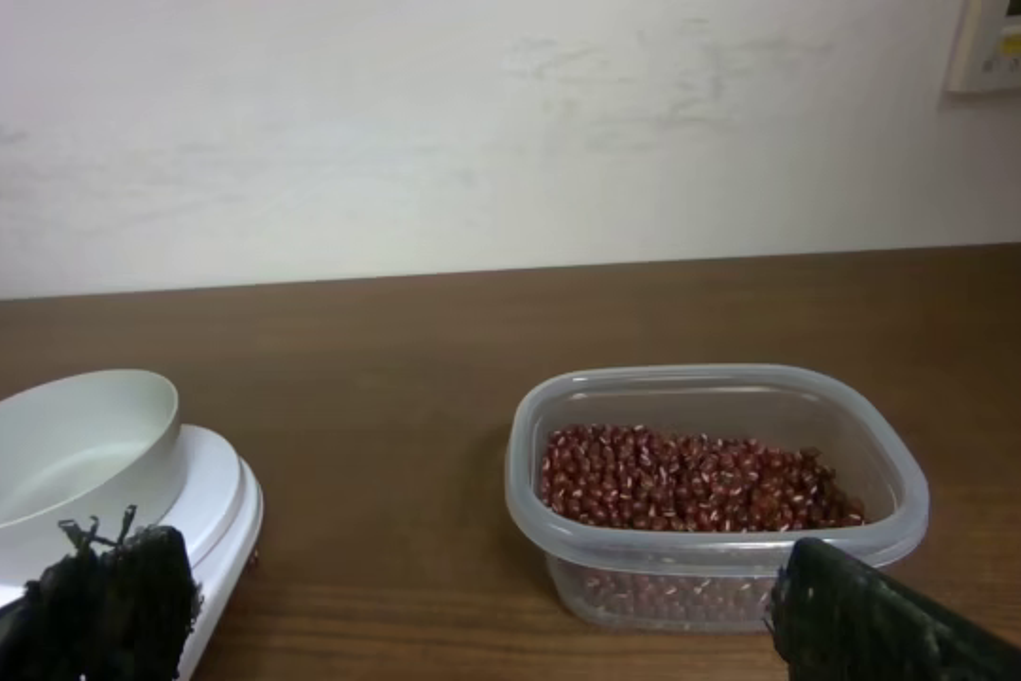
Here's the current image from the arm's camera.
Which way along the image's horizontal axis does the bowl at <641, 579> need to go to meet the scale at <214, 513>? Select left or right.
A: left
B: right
A
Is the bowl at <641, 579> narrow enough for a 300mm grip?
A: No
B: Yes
B
